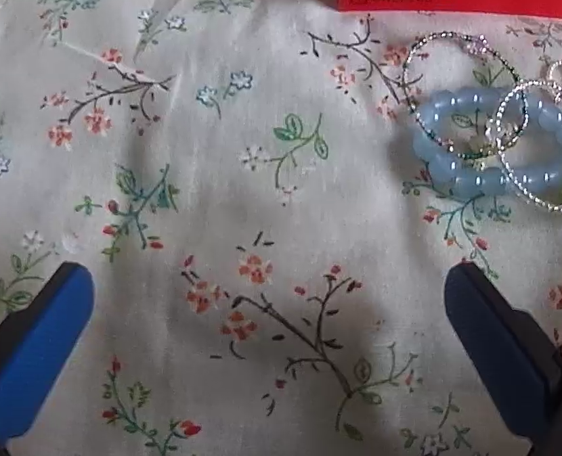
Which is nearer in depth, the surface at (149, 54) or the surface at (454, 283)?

the surface at (454, 283)

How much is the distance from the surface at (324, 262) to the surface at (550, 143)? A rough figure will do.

11 cm

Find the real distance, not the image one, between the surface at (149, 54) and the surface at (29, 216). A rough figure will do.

9 cm

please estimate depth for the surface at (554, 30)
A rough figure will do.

17 cm

